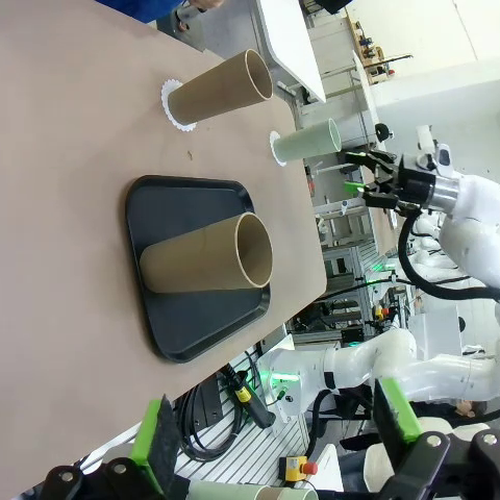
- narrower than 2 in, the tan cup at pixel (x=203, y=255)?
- No
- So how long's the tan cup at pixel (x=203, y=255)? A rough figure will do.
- Approximately 7 in
